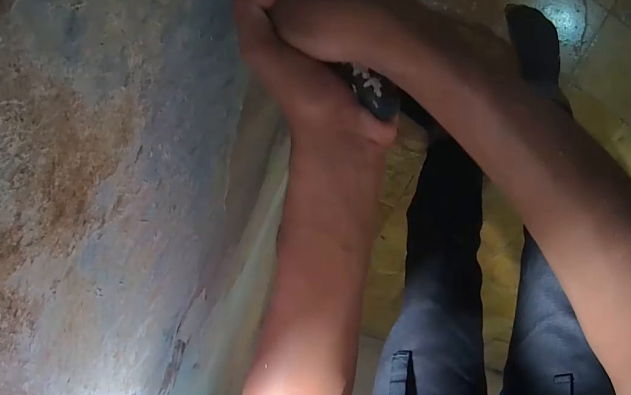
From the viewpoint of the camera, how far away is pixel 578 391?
11.46 inches

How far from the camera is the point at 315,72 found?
0.639 ft

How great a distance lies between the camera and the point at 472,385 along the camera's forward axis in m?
0.430

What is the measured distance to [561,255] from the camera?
0.151m

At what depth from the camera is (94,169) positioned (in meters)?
0.155

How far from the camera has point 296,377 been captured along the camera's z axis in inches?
8.95

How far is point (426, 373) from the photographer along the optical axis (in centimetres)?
44.0

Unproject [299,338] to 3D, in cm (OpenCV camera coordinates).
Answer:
(-1.0, 8.9, 22.4)

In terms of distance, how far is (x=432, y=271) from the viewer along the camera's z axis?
0.543 m

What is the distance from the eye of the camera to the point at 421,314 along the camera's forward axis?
498mm
